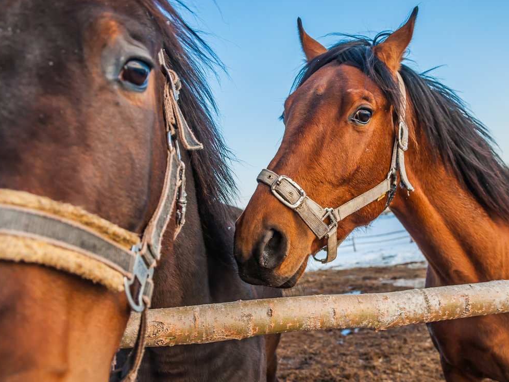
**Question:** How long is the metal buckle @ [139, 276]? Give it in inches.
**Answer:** About 2.8 in, I think.

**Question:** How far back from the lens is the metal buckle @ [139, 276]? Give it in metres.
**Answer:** About 0.453 m.

